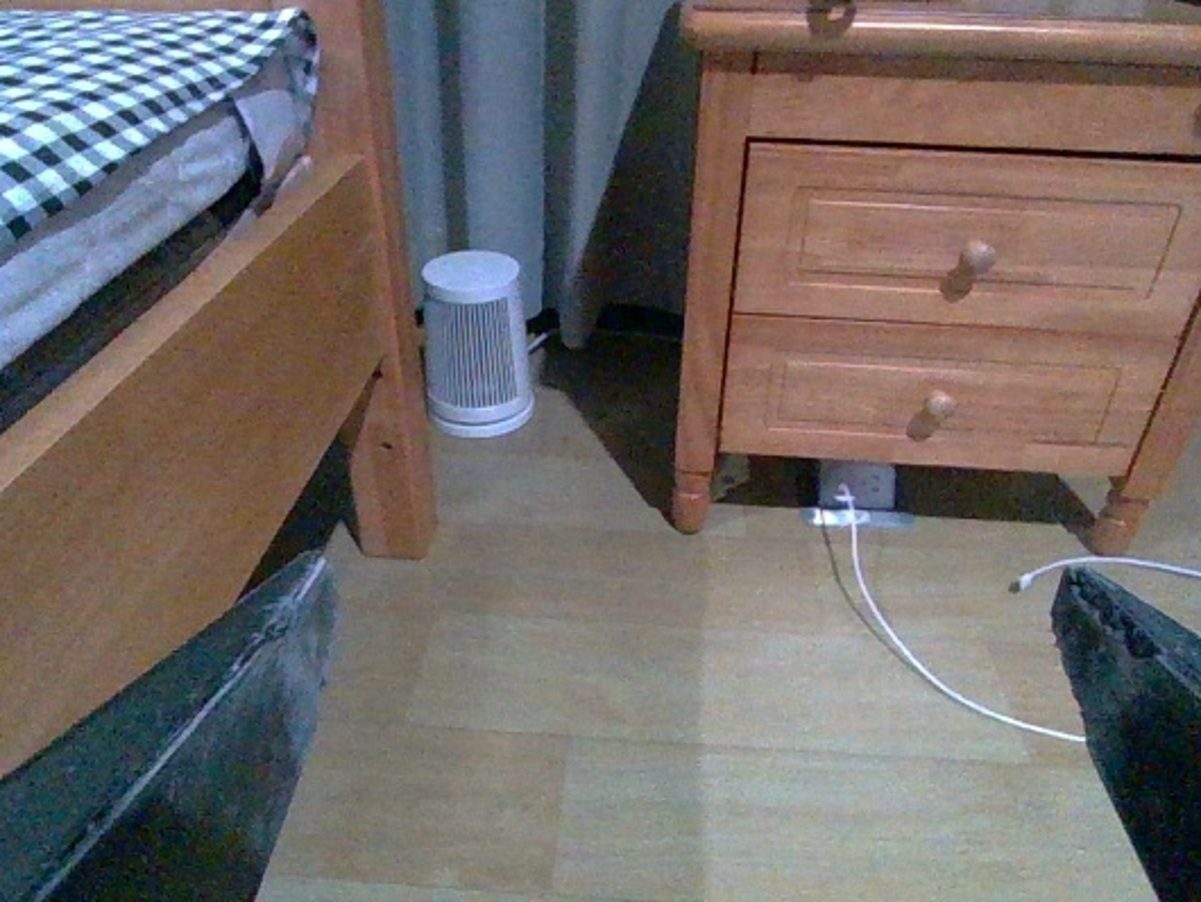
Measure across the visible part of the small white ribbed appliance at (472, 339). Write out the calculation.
Actual size: about 20.5 cm
Edge pixels: (463, 253), (484, 435)
Size in pixels = sqrt((484 - 463)^2 + (435 - 253)^2) = 183 px
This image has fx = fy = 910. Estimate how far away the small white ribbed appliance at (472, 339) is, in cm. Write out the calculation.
Depth = focal length * actual size / size in pixels = 910 * 20.5 / 183 = 101.9 cm
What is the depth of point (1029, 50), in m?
0.63
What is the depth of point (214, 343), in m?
0.44
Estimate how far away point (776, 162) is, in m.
0.70
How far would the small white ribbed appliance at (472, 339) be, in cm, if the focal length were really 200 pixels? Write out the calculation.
Depth = focal length * actual size / size in pixels = 200 * 20.5 / 183 = 22.4 cm
